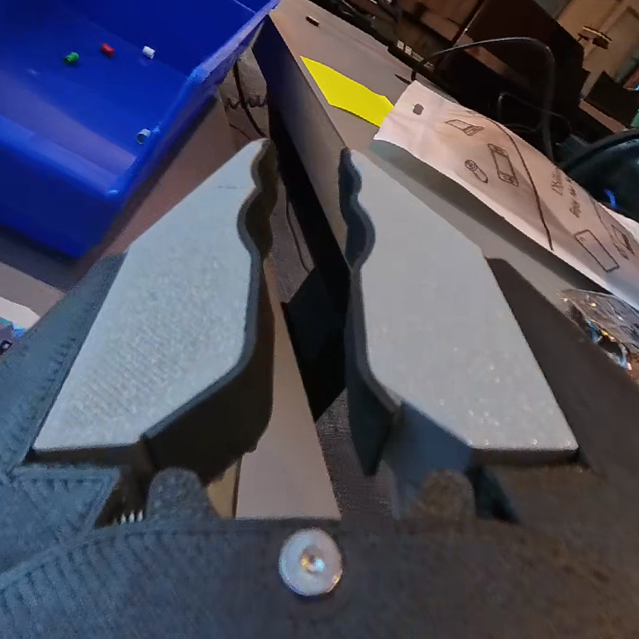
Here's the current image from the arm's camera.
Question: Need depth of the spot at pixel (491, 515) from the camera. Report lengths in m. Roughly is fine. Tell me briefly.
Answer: The distance between the lens and the spot at pixel (491, 515) is 0.07 meters.

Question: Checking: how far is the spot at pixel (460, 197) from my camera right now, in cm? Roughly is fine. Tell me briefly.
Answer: The estimated depth of the spot at pixel (460, 197) from the camera is 28 centimeters.

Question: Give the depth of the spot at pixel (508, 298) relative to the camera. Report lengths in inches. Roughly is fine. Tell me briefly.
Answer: The camera is separated from the spot at pixel (508, 298) by 3 inches.

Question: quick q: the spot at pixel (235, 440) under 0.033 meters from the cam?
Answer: no

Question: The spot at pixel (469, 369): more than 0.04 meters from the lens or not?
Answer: yes

